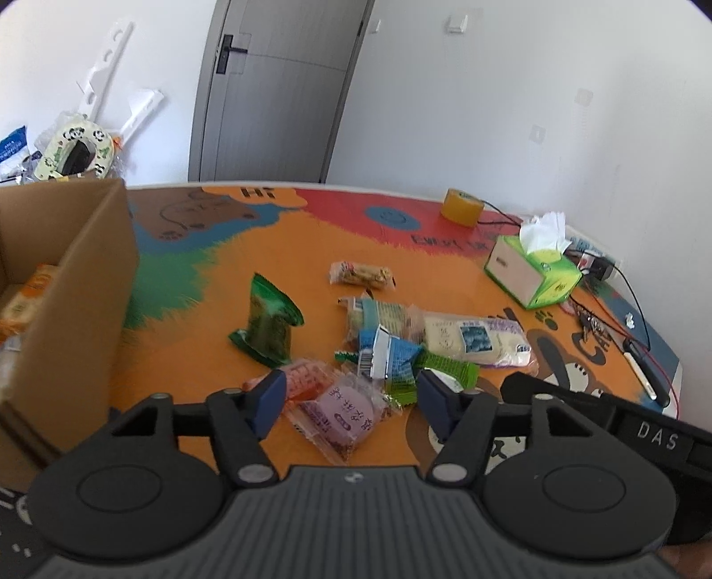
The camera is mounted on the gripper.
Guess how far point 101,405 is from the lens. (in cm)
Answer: 12.9 centimetres
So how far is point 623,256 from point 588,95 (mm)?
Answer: 432 millimetres
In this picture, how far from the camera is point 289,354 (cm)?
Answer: 23.2 centimetres
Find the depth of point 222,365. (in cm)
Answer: 20.9 centimetres
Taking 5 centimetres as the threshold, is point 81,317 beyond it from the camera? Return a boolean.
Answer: true
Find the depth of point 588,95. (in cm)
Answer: 57.5 centimetres
